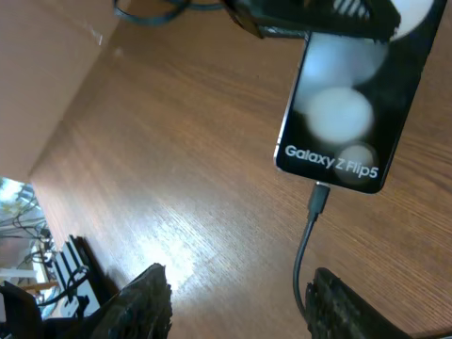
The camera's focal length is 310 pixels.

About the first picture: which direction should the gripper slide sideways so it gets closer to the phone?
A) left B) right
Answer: B)
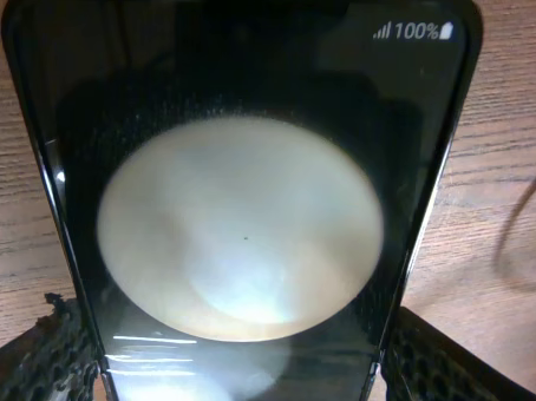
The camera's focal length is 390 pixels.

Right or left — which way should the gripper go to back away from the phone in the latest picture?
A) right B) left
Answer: A)
